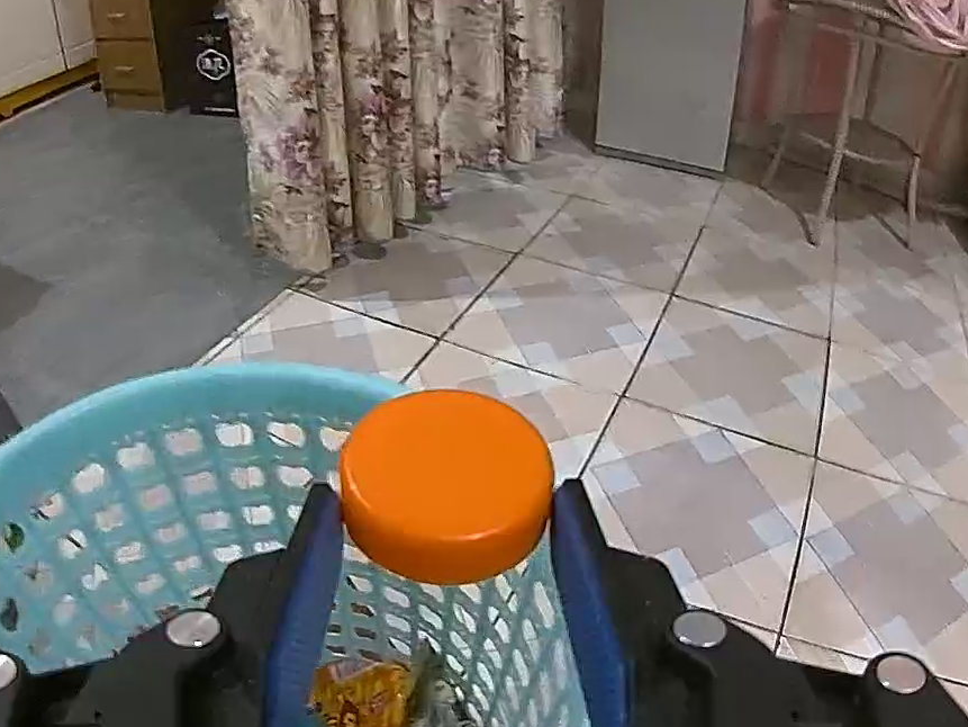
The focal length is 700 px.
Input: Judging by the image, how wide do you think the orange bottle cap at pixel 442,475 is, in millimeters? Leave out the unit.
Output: 37
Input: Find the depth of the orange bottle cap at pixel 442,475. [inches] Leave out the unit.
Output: 4.7
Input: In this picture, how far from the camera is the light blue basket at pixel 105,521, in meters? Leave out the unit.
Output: 0.281
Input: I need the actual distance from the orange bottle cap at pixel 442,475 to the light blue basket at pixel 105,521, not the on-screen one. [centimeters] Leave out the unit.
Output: 23.3
